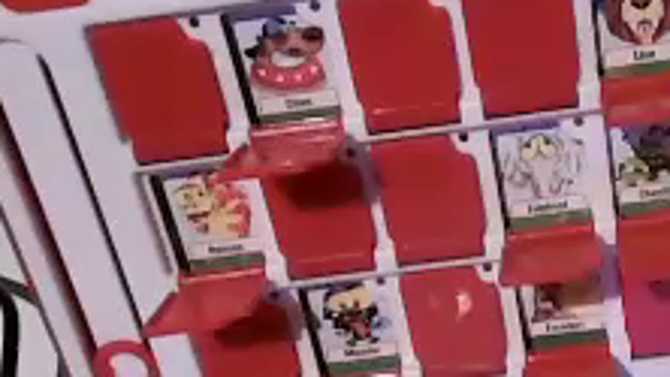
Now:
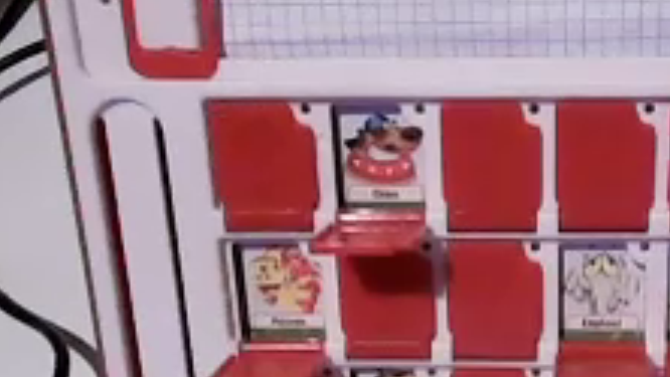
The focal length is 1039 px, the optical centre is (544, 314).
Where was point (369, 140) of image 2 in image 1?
[270, 46]
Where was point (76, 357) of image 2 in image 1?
[25, 306]
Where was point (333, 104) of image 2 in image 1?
[222, 13]
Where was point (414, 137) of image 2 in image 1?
[316, 37]
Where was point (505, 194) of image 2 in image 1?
[422, 86]
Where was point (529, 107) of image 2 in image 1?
out of view
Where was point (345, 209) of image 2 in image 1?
[258, 125]
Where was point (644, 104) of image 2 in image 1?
out of view
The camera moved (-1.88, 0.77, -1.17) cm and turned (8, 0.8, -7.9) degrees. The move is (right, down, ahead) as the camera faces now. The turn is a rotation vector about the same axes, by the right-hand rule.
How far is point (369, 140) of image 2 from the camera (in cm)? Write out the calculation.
In image 1: (270, 46)
Lens distortion: small
Corrected for the turn = (270, 46) rotated by (-8, -0.8, 7.9) degrees = (291, 160)
Disparity in x = 291 - 369 = -78 px
Pixels from centre = 291 - 544 = -253 px
Depth = (focal length · move right - pixels from centre · move ahead) / disparity = (1039 · (-1.88) - (-253) · (-1.17)) / (-78) = (-1953.32 - 296.01) / (-78) = -2249.33 / (-78) = 28.8 cm
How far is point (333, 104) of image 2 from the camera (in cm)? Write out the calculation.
In image 1: (222, 13)
Lens distortion: small
Corrected for the turn = (222, 13) rotated by (-8, -0.8, 7.9) degrees = (250, 123)
Disparity in x = 250 - 333 = -83 px
Pixels from centre = 250 - 544 = -294 px
Depth = (focal length · move right - pixels from centre · move ahead) / disparity = (1039 · (-1.88) - (-294) · (-1.17)) / (-83) = (-1953.32 - 343.98) / (-83) = -2297.3 / (-83) = 27.7 cm
